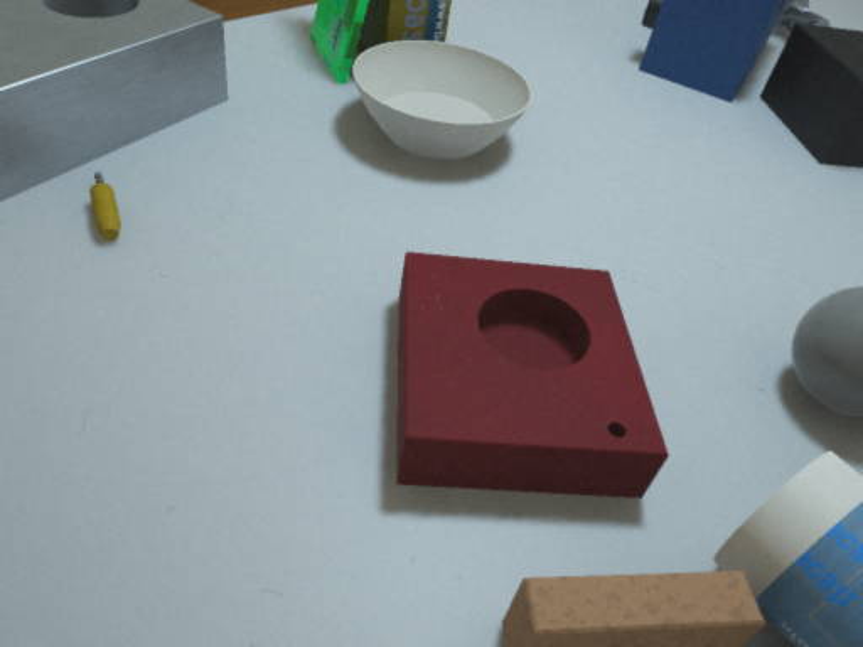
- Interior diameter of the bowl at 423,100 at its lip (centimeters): 9.4
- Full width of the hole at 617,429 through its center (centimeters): 0.6
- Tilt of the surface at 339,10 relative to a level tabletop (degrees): 78
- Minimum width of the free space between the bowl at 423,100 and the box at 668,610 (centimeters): 22.8
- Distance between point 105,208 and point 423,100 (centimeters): 19.2
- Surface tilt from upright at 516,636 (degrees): 0
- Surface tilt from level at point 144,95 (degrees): 90
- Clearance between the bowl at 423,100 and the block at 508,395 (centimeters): 9.4
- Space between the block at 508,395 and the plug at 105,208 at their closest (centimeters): 11.8
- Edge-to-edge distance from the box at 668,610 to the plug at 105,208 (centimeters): 21.2
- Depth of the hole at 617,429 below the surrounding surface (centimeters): 0.5
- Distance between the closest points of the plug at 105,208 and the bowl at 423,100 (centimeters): 12.8
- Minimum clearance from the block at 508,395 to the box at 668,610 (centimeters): 4.0
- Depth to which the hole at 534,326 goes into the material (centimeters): 1.5
